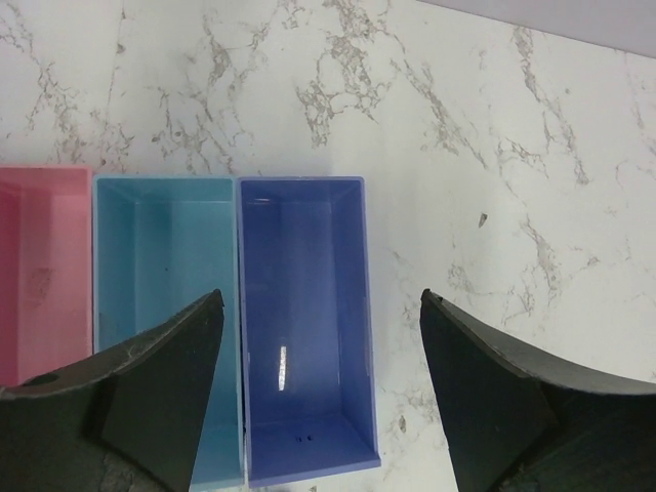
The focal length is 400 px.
From the viewpoint of this photo, point column 298, row 324 is 29.4 cm away.
Between point column 63, row 387 and point column 437, row 468, the one that lies farther from the camera is point column 437, row 468.
Measured from the camera, the farther of point column 135, row 42 and point column 465, row 367 is point column 135, row 42.
The camera sees point column 182, row 325 at a depth of 11.0 cm.
From the viewpoint of this photo, point column 381, row 171 is 31.6 cm away.
